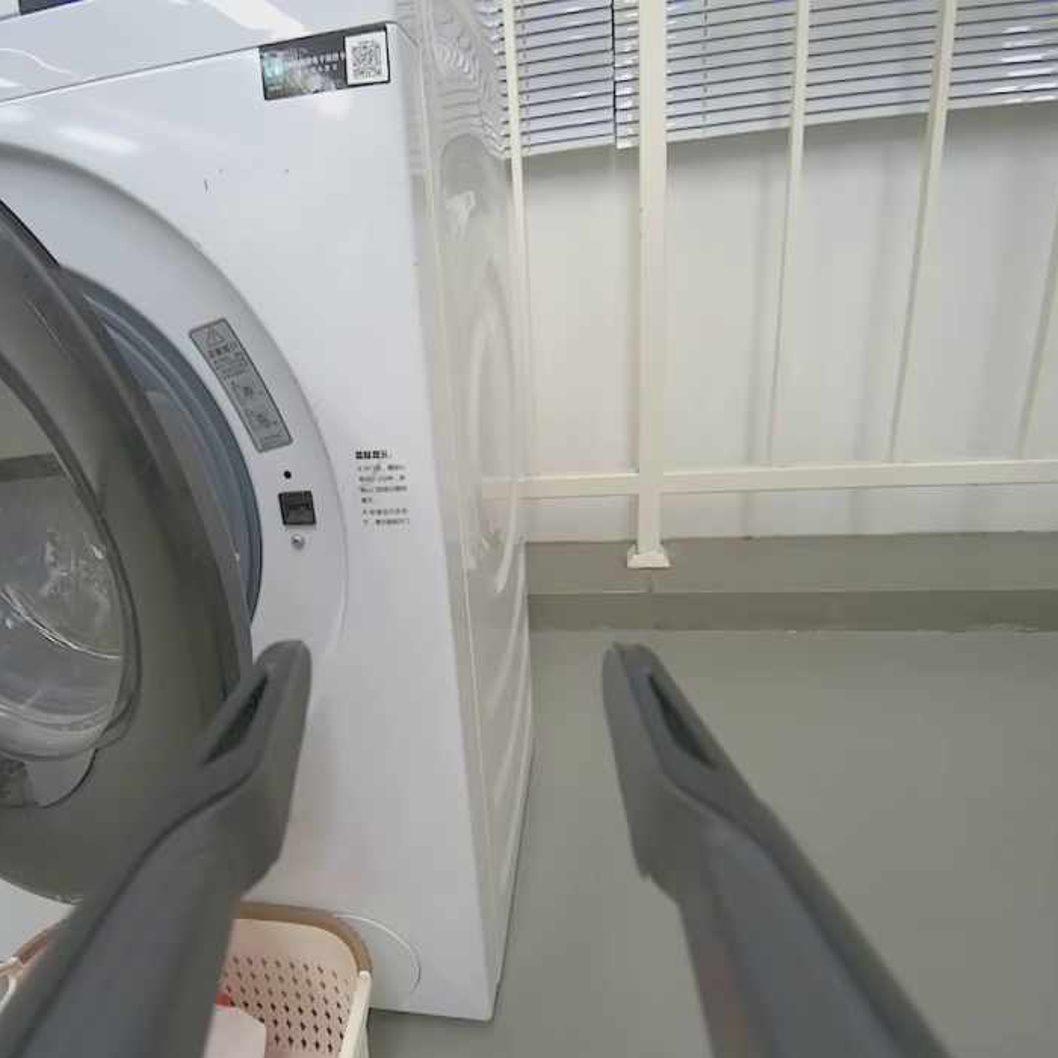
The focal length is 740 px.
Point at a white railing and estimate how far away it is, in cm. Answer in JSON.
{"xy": [779, 473], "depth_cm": 118.2}
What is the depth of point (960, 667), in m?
1.02
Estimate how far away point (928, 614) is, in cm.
115.5
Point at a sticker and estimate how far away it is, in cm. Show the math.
Pixel: (215, 342)
Edge pixels: (207, 326), (278, 447)
Size in the image = √((278 − 207)² + (447 − 326)²) = 140 px
Real size ≈ 8.3 cm
Distance from the camera = focal length × real size / size in the image = 740 × 8.3 / 140 = 43.9 cm
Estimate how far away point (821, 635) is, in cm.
116.1
